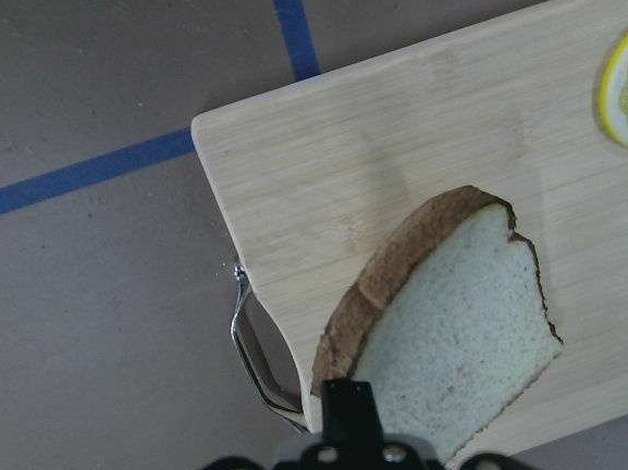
Camera-to-point at (196, 156) range? Use a full sentence.
Answer:
The camera sees the point at (196, 156) at a depth of 20.0 centimeters.
Please determine how far apart the point at (469, 101) and the point at (5, 237) are. Use a full sentence.
Answer:
The segment joining the point at (469, 101) and the point at (5, 237) has a length of 19.1 centimeters.
Which one's nearer, the point at (279, 333) or the point at (177, 48)? Use a full sentence.
Answer:
Comparing how far the point at (279, 333) and the point at (177, 48) are from the camera, the nearer is the point at (177, 48).
The point at (404, 184) is less than 30 centimeters from camera, true?
Answer:
yes
checking depth order, the point at (469, 101) or the point at (140, 367) nearer the camera? Use a full sentence.
Answer:
In this photo, of the point at (469, 101) and the point at (140, 367), the one closer to the camera is the point at (469, 101).
Length of the straight line joining the point at (196, 156) and the point at (177, 48)? Use a full sentence.
Answer:
Going straight from the point at (196, 156) to the point at (177, 48) covers 4.1 centimeters.
Estimate the distance between the camera and the point at (5, 237). Tell me briefly.
Answer:
The camera depth at the point at (5, 237) is 20.2 centimeters.
